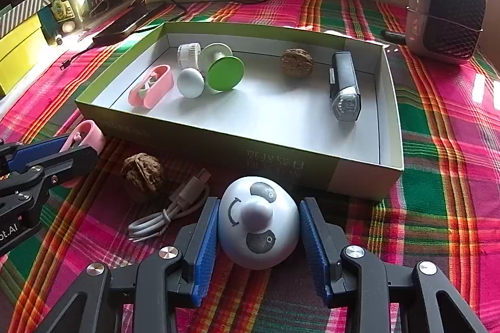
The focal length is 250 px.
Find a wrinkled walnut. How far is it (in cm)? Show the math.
Pixel: (296, 63)
Opposite edges: (280, 63), (313, 63)
Span in pixels = 313 − 280 = 33 px
Physical span ≈ 2.9 cm
Distance = focal length × physical span ÷ span in pixels = 250 × 2.9 ÷ 33 = 22.0 cm
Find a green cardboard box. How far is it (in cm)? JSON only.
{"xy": [389, 129], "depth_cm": 15.3}
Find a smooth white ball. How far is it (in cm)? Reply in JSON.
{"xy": [190, 83], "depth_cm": 19.9}
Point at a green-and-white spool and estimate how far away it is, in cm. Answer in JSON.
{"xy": [221, 67], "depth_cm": 19.8}
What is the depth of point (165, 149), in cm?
16.9
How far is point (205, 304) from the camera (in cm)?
10.8
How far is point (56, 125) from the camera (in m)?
0.20
